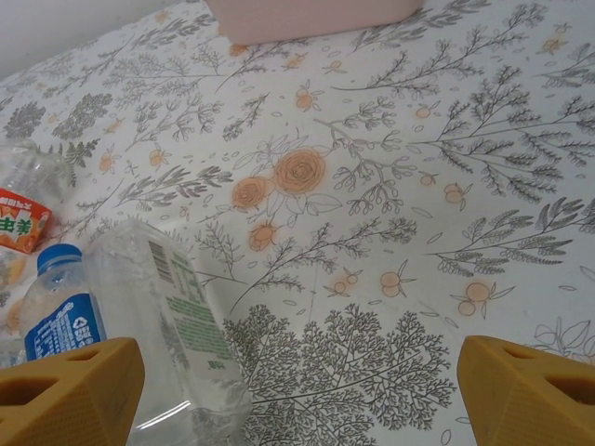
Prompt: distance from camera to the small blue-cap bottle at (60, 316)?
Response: It's about 212 millimetres away.

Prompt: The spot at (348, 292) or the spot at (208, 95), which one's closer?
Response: The spot at (348, 292) is in front.

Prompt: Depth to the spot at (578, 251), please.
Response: Its depth is about 194 millimetres.

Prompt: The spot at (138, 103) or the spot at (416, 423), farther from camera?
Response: Looks like the spot at (138, 103).

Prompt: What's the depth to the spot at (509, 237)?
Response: Estimated at 207 millimetres.

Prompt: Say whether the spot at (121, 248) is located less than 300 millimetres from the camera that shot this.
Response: Yes.

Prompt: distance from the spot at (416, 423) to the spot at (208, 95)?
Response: Looks like 300 millimetres.

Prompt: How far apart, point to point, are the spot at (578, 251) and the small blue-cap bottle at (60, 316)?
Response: Approximately 292 millimetres.

